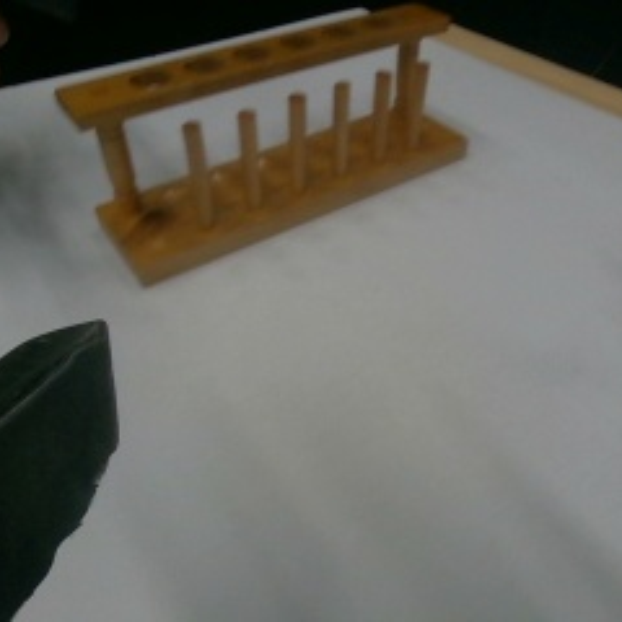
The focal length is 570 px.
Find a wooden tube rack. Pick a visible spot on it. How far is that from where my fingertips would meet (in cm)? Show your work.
Where the fingertips would meet: pixel (375, 343), depth ≈ 11.2 cm
Wooden tube rack: pixel (177, 224), depth ≈ 31.5 cm
Forward = object depth - fingertip depth = 31.5 - 11.2 = 20.3 cm
Right of the fingertips ≈ -9.4 cm
Down from the fingertips ≈ -5.5 cm
Distance = √(forward² + right² + down²) = √(20.3² + (-9.4)² + (-5.5)²) = 23.0 cm
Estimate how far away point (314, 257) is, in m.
0.317
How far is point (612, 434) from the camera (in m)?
0.234
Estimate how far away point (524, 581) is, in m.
0.191
